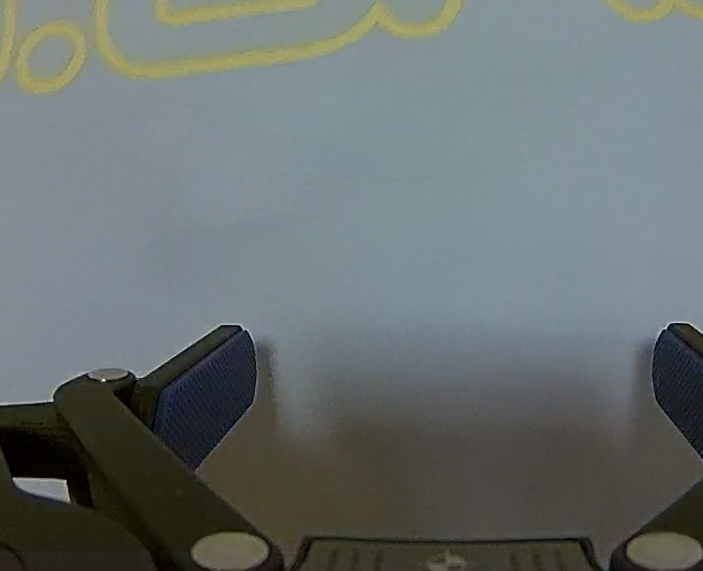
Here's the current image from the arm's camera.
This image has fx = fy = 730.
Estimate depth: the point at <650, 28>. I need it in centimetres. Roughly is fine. 15 cm
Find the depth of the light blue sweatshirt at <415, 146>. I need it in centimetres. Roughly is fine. 16 cm
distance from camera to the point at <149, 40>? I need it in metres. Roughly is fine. 0.17 m
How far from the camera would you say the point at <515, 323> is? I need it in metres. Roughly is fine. 0.16 m
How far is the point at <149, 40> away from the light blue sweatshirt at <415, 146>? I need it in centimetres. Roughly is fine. 7 cm
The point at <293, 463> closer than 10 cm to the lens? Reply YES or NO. NO
